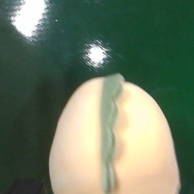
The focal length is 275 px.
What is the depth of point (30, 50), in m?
0.213
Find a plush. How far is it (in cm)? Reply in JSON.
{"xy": [137, 166], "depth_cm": 13.4}
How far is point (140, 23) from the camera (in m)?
0.221
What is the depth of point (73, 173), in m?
0.135
